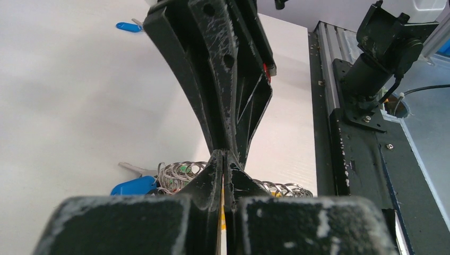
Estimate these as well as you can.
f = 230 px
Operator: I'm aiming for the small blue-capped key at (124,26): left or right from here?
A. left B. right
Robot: A
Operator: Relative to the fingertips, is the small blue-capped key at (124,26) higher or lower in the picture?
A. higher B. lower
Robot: A
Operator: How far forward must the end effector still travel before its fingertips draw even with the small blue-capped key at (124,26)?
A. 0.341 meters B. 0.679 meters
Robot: A
